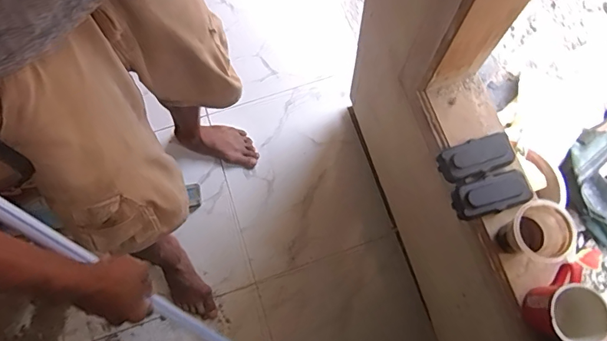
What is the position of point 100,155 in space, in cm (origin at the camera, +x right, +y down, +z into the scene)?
(-27.0, -2.2, 58.9)

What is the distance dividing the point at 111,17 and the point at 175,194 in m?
0.330

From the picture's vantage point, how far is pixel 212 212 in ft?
3.876

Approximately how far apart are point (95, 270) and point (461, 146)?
0.481 metres

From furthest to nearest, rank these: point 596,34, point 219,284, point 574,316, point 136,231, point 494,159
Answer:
point 596,34 → point 219,284 → point 136,231 → point 494,159 → point 574,316

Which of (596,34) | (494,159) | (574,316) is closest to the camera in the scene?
(574,316)

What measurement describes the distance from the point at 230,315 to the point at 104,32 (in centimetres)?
78.6

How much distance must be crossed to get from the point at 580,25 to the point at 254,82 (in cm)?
107.2

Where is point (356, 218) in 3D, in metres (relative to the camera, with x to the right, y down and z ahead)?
(0.145, 0.127, 1.161)

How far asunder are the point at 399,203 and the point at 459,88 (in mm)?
394

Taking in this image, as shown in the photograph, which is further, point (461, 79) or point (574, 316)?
point (461, 79)

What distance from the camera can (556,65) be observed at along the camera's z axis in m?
1.303

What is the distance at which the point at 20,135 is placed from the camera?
20.14 inches

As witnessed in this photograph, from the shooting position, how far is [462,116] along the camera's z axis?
62.4cm

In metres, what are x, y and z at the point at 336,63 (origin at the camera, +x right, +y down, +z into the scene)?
(0.102, -0.328, 1.280)

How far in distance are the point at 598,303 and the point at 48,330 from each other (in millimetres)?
1184

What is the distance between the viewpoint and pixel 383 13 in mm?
671

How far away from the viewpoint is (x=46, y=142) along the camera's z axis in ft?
1.743

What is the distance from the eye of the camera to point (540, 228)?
1.745 ft

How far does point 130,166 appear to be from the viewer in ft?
2.143

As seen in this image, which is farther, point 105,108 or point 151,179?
point 151,179

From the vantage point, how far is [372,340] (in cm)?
107.6

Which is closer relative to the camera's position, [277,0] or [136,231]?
[136,231]
